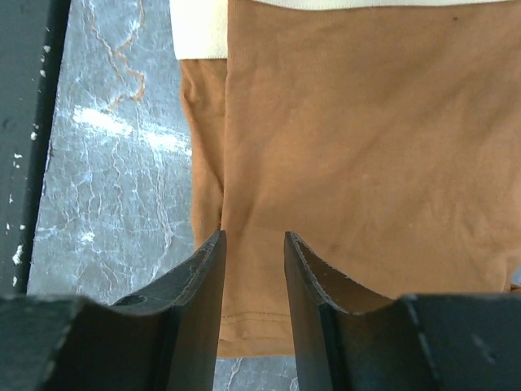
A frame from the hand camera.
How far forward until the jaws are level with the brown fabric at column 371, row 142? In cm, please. Approx. 3.7 cm
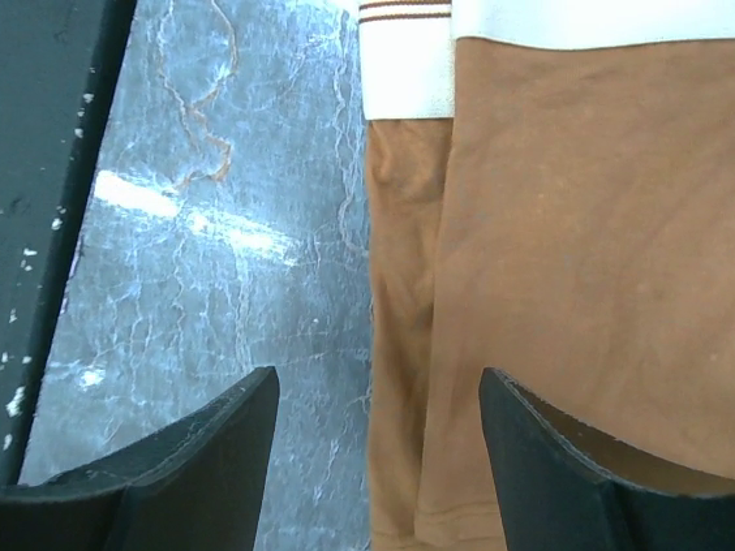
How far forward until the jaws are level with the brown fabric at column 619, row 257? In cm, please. Approx. 4.1 cm
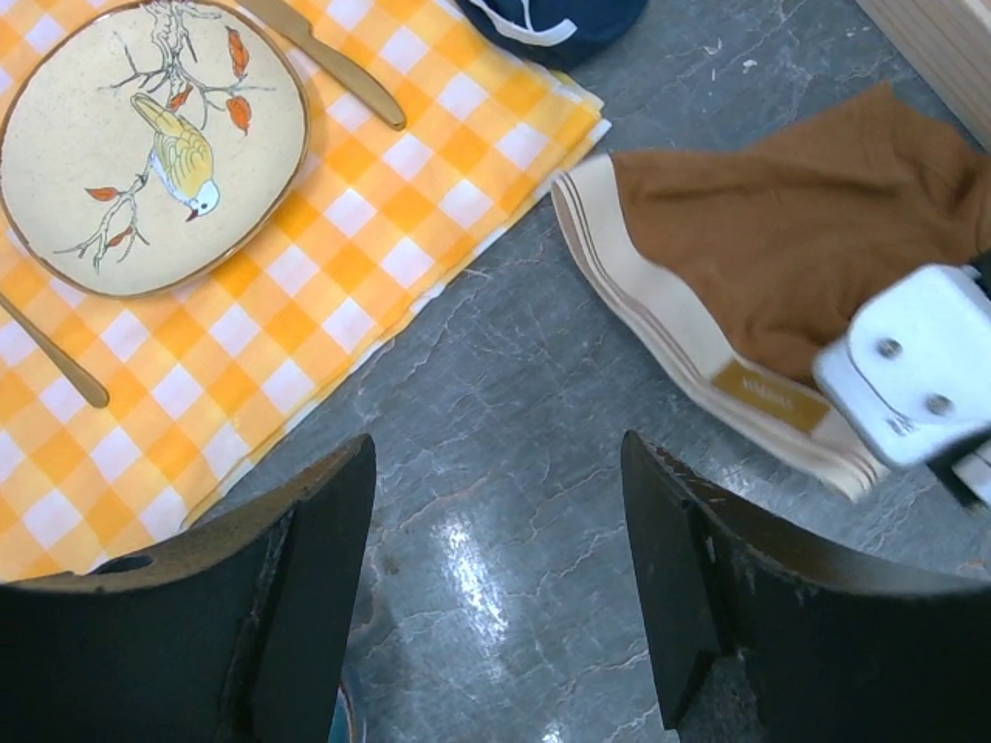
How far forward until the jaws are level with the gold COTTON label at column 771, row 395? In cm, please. Approx. 11.7 cm
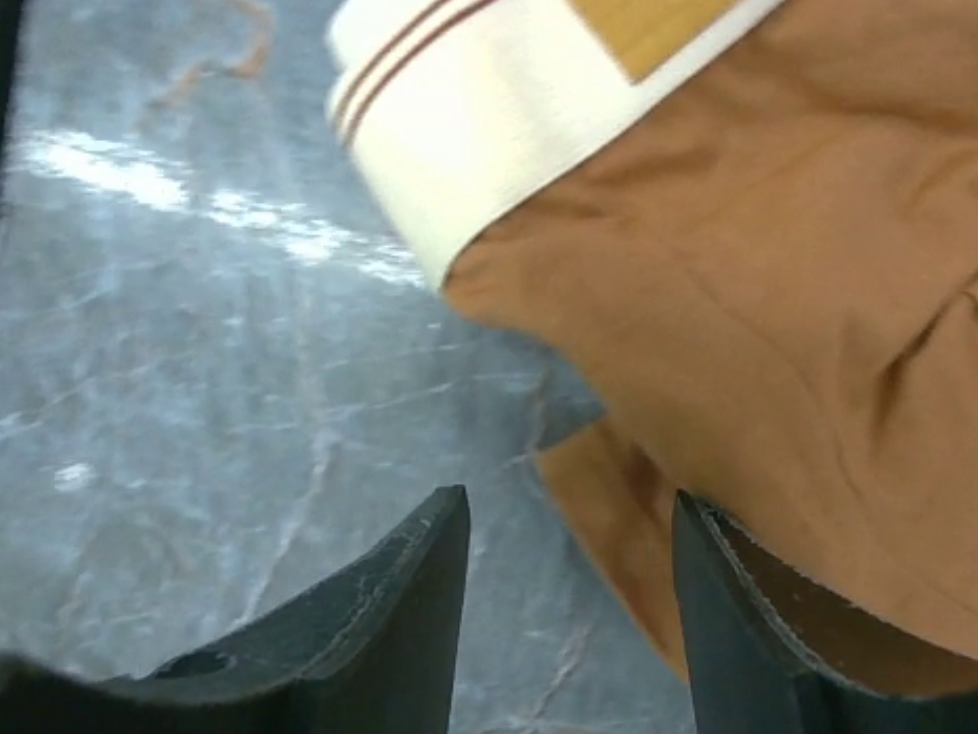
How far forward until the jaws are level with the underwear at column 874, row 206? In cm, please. Approx. 4.1 cm
